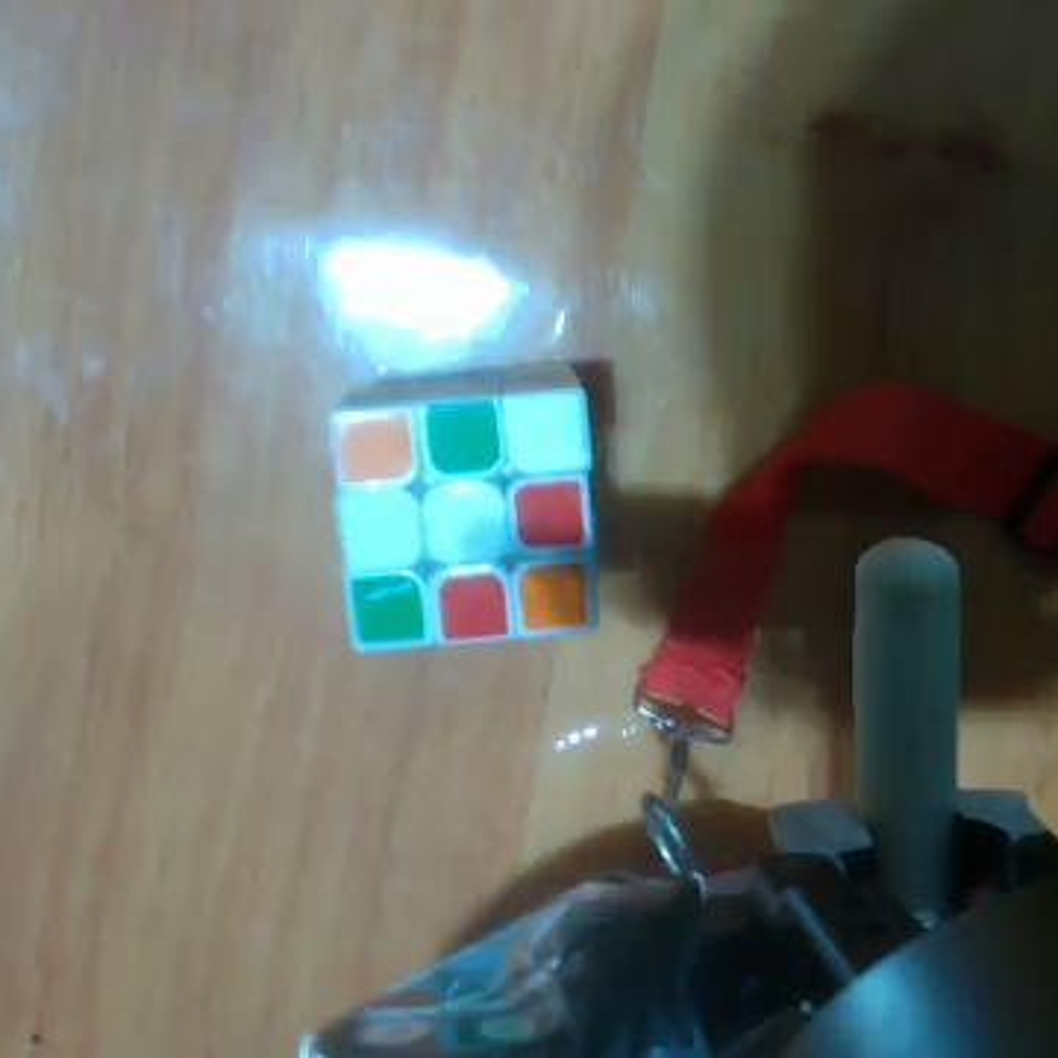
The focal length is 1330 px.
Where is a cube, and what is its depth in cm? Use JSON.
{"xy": [459, 445], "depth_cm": 28.4}
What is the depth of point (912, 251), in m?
0.34
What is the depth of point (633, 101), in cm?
32.7
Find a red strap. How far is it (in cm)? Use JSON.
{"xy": [988, 468], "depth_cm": 34.7}
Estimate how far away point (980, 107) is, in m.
0.33
